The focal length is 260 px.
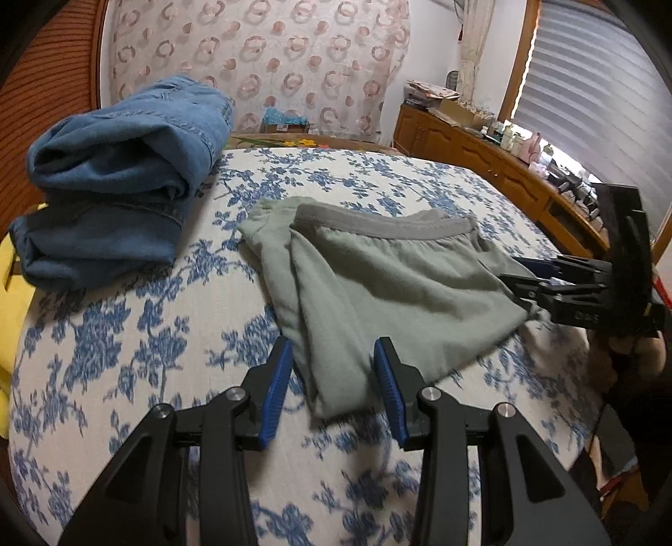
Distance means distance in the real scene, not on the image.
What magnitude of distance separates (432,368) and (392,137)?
2.395 m

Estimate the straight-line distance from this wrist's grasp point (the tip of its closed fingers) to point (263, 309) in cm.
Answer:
5.0

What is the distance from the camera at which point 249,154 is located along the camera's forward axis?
308 mm

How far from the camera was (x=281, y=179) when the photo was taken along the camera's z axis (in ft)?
0.879

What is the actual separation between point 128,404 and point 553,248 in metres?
0.546

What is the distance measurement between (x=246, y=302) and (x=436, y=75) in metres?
2.575

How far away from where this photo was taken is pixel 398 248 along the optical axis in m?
0.179

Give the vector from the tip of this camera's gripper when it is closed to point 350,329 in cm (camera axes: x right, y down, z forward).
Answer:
(0.9, -0.9, 0.2)

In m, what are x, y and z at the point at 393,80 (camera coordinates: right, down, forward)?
(0.500, -1.660, 1.647)

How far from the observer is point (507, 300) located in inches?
7.33

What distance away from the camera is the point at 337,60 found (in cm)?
141.9

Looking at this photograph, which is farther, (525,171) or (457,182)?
(525,171)

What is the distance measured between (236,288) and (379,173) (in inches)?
10.24

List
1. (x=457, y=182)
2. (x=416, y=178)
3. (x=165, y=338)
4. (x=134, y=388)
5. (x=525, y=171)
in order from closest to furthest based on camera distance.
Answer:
(x=134, y=388)
(x=165, y=338)
(x=416, y=178)
(x=457, y=182)
(x=525, y=171)

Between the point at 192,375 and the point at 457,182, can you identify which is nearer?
the point at 192,375

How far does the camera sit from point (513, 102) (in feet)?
4.033

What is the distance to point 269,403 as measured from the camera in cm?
7.5

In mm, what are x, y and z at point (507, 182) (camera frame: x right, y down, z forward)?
(980, -539, 1141)

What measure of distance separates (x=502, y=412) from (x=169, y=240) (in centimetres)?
20.4

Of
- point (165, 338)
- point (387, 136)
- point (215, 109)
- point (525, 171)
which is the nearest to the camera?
point (165, 338)

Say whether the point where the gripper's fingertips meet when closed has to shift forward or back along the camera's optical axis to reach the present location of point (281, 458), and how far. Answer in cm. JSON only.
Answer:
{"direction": "back", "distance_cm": 3.5}

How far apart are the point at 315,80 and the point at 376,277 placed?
201.4cm

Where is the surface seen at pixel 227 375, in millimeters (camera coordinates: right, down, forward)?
(-55, 50, 119)

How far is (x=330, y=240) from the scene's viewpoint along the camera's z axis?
0.163 meters

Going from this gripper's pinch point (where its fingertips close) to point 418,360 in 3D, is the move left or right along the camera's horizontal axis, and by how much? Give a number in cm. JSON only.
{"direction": "right", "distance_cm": 4.9}

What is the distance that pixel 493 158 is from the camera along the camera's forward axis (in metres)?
1.195

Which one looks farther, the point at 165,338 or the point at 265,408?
the point at 165,338
